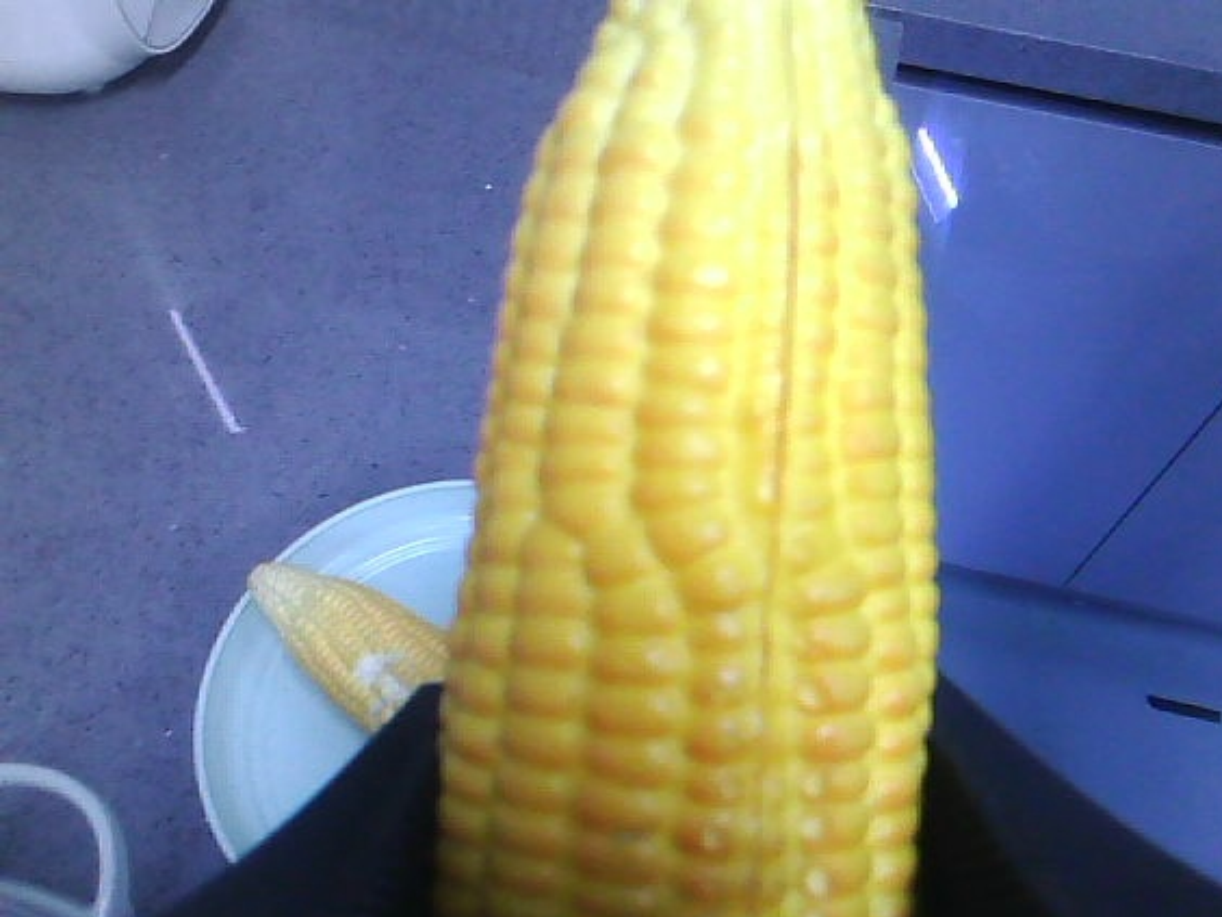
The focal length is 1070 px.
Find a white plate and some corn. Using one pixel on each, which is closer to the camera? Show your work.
White plate: pixel (271, 738), depth ≈ 43.3 cm
Corn: pixel (696, 638), depth ≈ 8.5 cm
Comparison: 8.5 < 43.3
Closer: corn
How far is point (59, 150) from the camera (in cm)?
62.9
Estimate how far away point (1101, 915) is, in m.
0.070
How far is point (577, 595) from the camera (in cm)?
8.6
